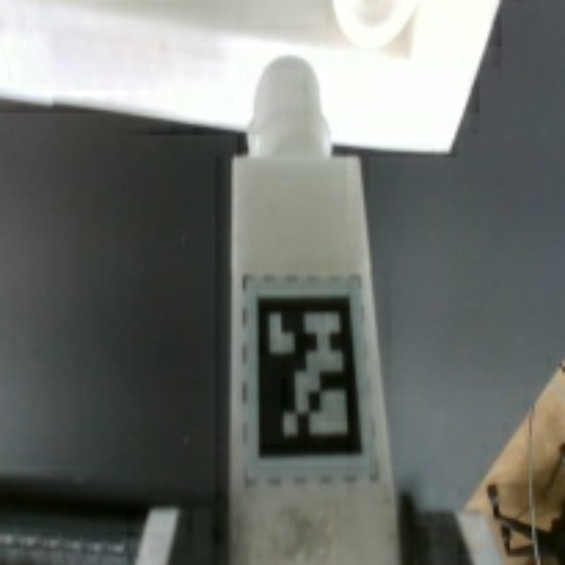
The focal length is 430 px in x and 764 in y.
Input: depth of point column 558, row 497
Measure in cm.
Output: 238.1
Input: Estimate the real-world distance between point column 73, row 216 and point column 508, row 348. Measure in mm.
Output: 300
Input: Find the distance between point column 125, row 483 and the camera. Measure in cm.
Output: 43.3
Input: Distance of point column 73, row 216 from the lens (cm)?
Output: 25.5
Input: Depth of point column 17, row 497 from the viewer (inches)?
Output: 17.6
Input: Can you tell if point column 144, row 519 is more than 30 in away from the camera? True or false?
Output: False
